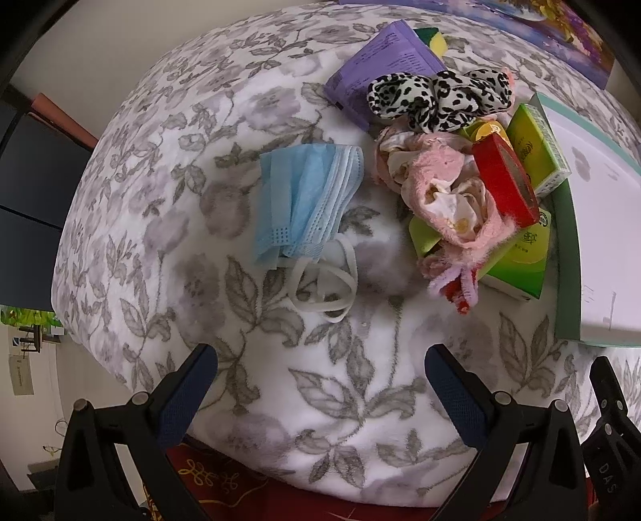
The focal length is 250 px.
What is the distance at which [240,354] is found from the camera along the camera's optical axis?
6.58 inches

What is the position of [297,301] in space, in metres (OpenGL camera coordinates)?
(-0.015, -0.017, -0.164)

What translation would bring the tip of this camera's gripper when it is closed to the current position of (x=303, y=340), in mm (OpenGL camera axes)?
(-11, -8, -29)

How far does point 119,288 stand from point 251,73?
303mm

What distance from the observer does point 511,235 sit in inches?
3.57

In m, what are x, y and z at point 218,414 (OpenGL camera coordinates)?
(-0.081, -0.112, -0.162)

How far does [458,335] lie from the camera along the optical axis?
13.7 centimetres

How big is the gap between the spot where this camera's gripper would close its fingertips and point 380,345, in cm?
4.3

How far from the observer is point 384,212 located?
0.530 feet

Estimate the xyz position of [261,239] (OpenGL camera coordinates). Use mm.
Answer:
(-34, 21, -141)

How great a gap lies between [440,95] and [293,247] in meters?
0.117

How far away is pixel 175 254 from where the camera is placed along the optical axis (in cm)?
19.5

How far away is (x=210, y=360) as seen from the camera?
9.8 centimetres

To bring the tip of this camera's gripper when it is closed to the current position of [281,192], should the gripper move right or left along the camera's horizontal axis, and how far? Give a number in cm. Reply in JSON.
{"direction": "left", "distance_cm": 2.4}

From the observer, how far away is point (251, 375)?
162 mm

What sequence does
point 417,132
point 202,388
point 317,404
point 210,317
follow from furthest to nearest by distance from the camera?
point 210,317 → point 317,404 → point 417,132 → point 202,388

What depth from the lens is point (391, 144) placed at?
0.422 feet

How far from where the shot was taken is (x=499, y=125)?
12.0 cm

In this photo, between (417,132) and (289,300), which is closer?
(417,132)

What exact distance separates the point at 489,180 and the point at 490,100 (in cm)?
4.7

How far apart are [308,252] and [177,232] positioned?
0.463 feet

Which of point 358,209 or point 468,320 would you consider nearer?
point 468,320

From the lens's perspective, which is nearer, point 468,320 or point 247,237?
point 468,320

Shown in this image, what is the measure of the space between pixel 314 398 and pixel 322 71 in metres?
0.306

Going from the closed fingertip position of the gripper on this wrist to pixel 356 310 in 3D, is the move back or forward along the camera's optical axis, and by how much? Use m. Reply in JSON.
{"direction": "forward", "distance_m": 0.024}

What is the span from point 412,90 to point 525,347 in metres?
0.178

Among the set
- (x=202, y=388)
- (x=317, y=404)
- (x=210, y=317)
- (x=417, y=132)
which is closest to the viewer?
(x=202, y=388)
